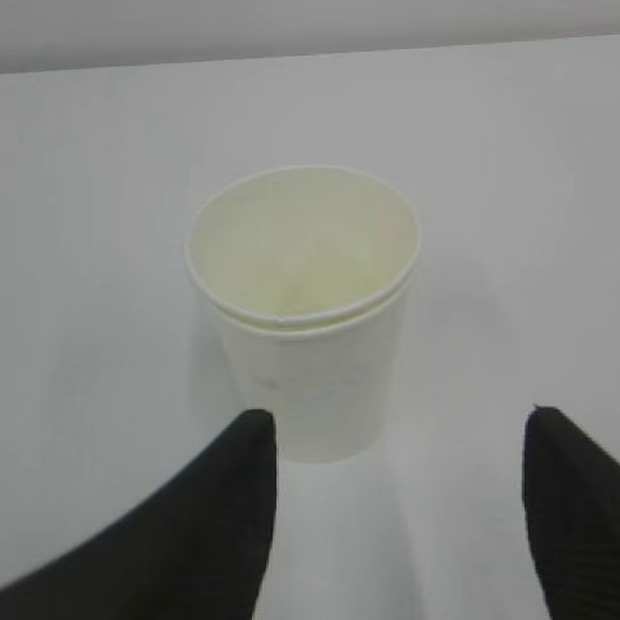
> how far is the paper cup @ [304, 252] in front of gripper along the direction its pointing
12.0 centimetres.
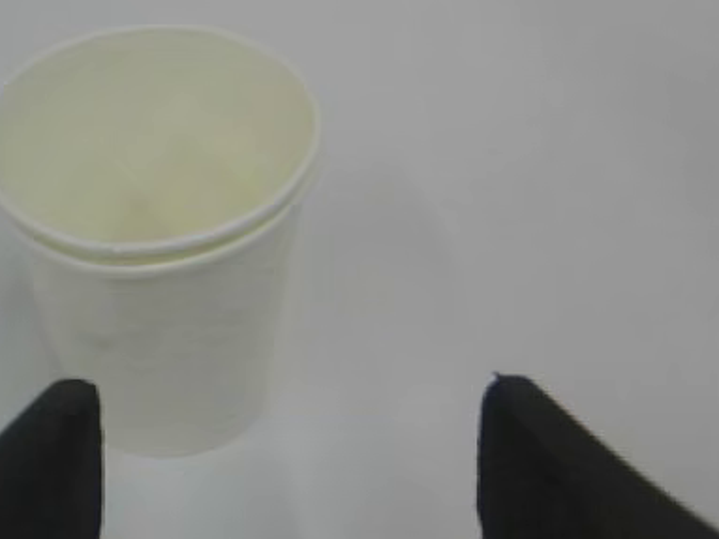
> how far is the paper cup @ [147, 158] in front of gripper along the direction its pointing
12.1 centimetres.
